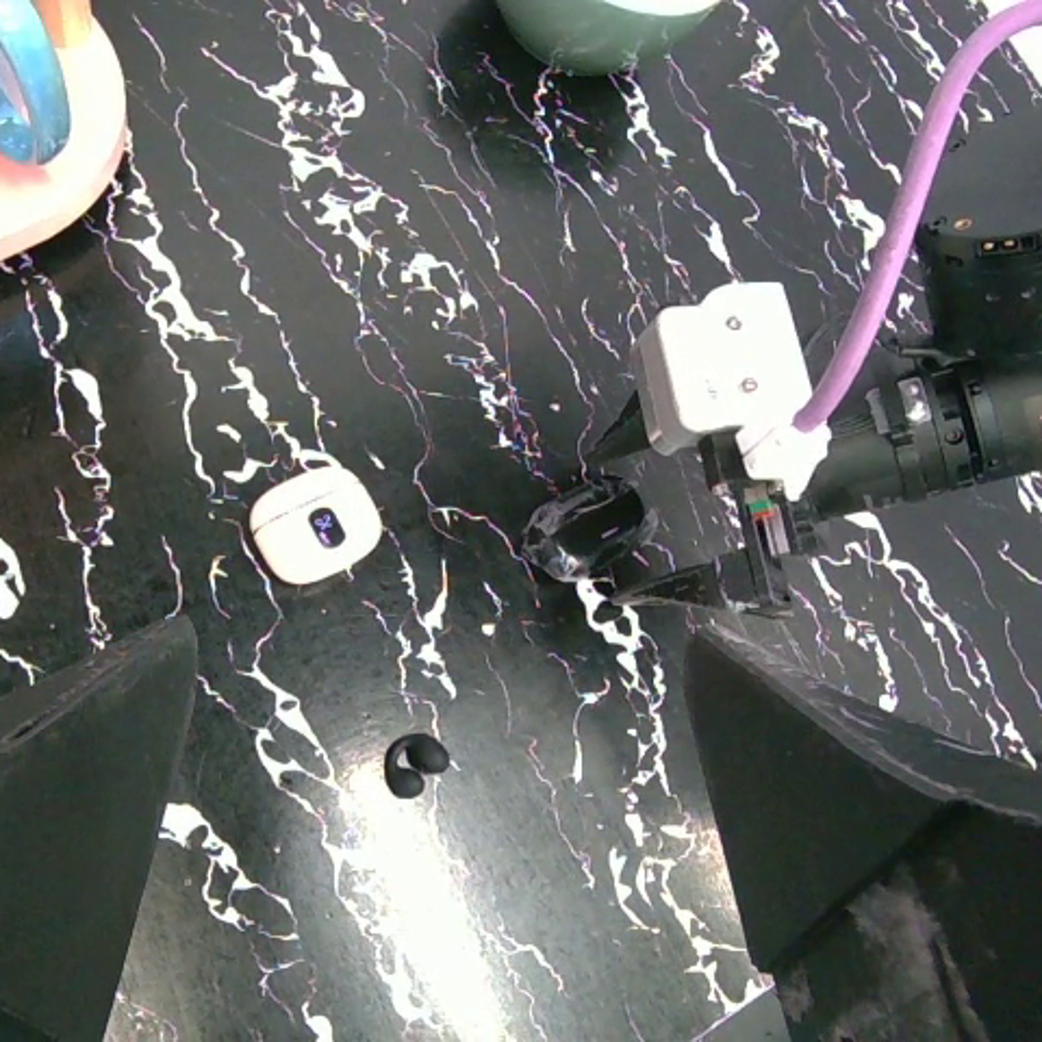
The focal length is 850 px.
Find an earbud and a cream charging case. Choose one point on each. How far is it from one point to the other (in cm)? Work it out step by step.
Earbud: pixel (428, 758), depth ≈ 35.8 cm
Cream charging case: pixel (318, 526), depth ≈ 36.1 cm
Offset in the image plane ≈ 10.9 cm
Depth offset = 36.1 - 35.8 = 0.3 cm
Total distance = √(offset in the image plane² + depth offset²) = √(10.9² + 0.3²) = 10.9 cm
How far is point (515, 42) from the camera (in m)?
0.522
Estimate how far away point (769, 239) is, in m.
0.527
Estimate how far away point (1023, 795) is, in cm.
7.3
